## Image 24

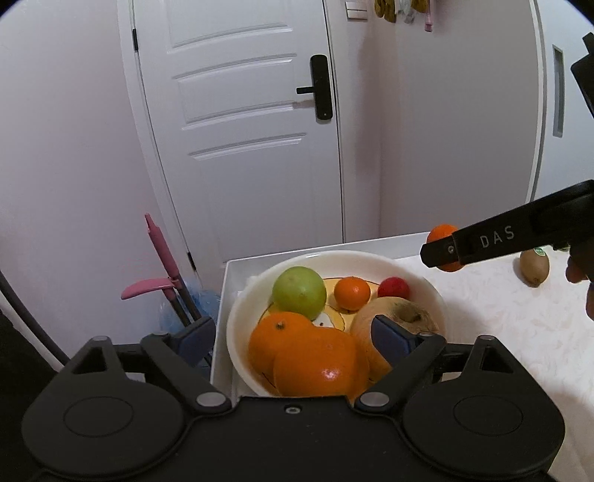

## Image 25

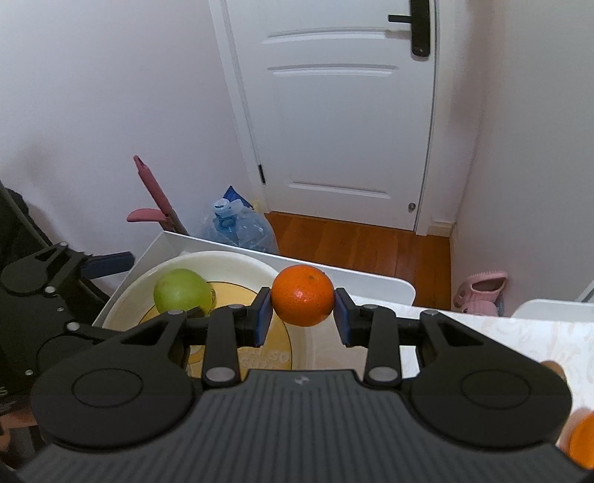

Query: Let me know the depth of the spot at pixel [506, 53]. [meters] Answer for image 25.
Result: 0.481 meters
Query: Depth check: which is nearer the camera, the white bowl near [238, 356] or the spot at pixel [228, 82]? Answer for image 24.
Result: The white bowl near [238, 356]
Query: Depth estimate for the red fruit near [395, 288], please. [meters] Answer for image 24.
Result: 0.259 meters
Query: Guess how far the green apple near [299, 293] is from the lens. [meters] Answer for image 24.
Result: 0.247 meters
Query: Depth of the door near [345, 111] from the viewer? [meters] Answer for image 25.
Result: 0.984 meters
